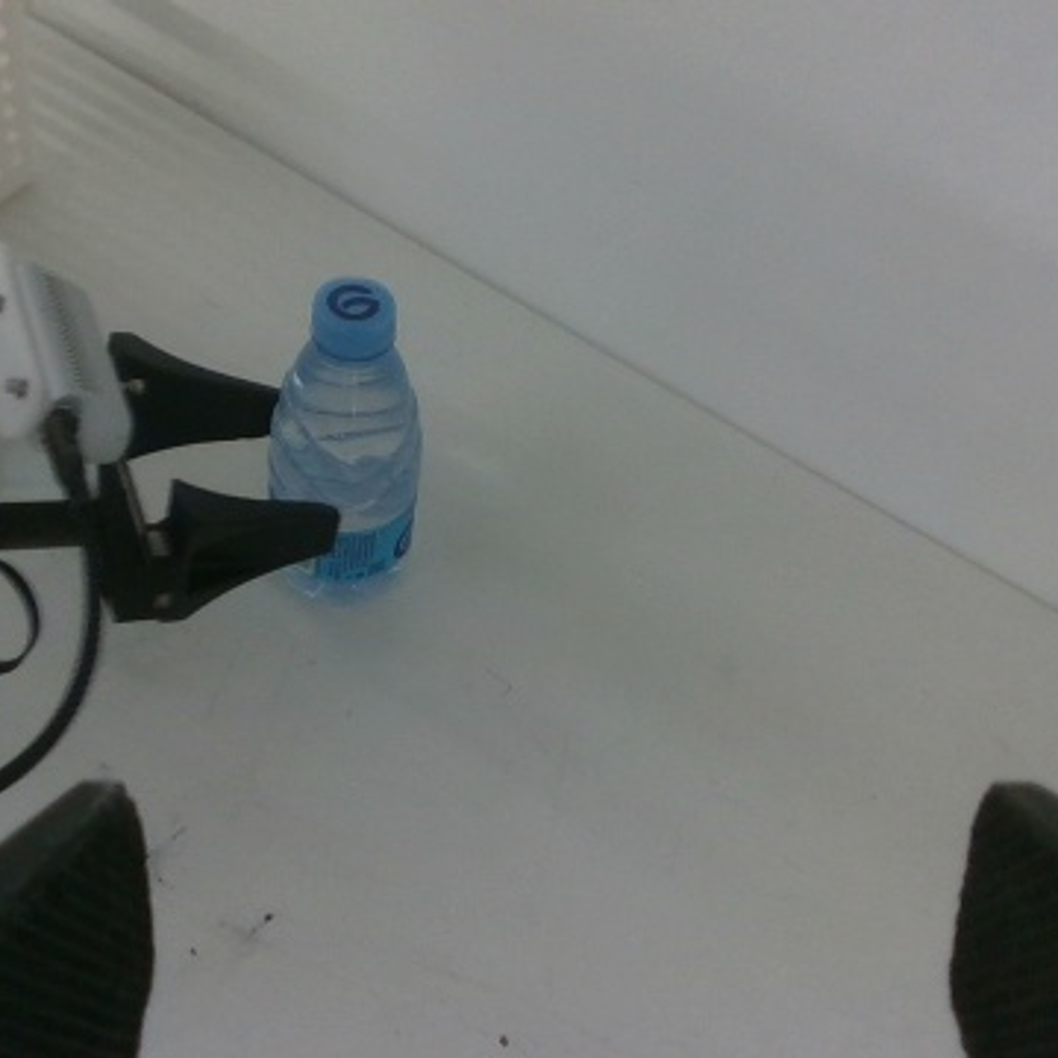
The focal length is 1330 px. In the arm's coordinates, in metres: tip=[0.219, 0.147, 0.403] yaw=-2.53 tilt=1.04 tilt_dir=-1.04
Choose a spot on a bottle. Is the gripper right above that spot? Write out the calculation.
Bottle: pixel (351, 442)
Going straight down, the gripper lands: below the picture
Gap right in the picture: about -0.024 m
Gap up in the picture: about 0.310 m
Picture right, in the arm's axes = (cos(yaw), sin(yaw)) = (cos(-2.53), sin(-2.53)) = (-0.819, -0.574)
Picture up, in the arm's axes = (-sin(yaw), cos(yaw)) = (0.574, -0.819)
Move = gap right * picture right + gap up * picture up = -0.024 * (-0.819, -0.574) + 0.310 * (0.574, -0.819) = (0.198, -0.240) m
Target = tip + move = (0.219, 0.147) + (0.198, -0.240) = (0.417, -0.093) m
Distance to move = sqrt(0.198^2 + (-0.240)^2) = 0.311 m
Lined up (within 0.02 m)? 0.311 >= 0.02, so no
